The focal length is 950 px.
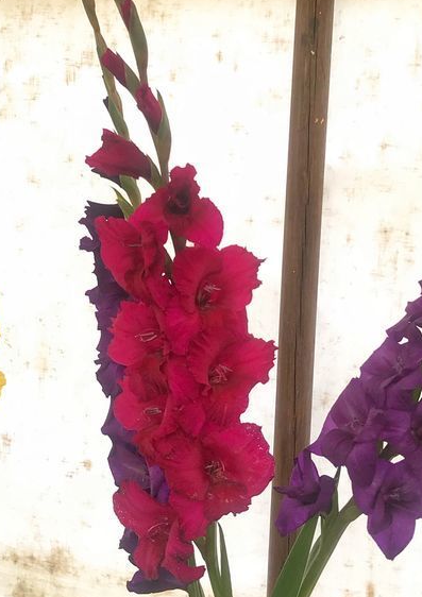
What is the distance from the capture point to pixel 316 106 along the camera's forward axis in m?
1.45

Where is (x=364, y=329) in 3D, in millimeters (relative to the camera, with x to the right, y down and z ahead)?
(237, 48, 1483)

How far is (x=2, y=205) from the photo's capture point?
1.70 m

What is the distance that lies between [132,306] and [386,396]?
0.70ft

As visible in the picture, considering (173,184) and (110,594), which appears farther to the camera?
(110,594)

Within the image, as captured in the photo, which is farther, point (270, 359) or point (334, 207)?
point (334, 207)

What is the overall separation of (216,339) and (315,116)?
80 cm

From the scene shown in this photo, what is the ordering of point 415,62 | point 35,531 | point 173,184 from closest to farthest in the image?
1. point 173,184
2. point 415,62
3. point 35,531

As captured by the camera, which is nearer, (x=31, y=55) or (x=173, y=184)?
(x=173, y=184)

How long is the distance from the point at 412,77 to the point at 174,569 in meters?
0.93

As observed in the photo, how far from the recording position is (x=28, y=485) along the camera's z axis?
1714 mm

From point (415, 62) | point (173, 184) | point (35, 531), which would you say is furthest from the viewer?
point (35, 531)

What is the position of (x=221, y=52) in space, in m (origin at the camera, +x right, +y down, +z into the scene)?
(0.02, -0.40, 1.55)

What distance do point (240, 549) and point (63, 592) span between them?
0.35 m

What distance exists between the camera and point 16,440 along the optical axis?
172cm

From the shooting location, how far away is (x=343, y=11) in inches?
58.3

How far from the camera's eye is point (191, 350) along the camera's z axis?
0.72 meters

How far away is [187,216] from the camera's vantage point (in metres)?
0.72

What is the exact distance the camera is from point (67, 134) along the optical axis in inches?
64.8

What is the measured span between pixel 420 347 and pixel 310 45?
801mm

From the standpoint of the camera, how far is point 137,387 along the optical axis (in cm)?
72

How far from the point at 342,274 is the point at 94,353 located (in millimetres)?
468

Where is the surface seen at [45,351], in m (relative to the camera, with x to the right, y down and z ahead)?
(-0.29, 0.09, 1.68)
